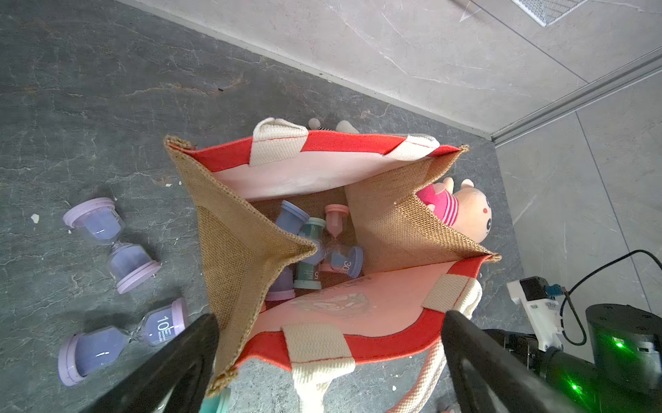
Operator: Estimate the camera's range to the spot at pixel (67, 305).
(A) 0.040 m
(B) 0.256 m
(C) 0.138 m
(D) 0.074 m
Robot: (B)
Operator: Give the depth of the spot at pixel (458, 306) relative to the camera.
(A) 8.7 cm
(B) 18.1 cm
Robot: (B)
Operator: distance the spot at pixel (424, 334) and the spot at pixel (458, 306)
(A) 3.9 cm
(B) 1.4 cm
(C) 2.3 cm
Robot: (A)
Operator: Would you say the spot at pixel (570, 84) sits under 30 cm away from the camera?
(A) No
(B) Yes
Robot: (A)
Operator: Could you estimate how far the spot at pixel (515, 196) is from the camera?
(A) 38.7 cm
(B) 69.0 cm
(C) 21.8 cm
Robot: (B)
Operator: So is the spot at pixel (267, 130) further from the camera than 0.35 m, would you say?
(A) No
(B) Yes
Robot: (A)
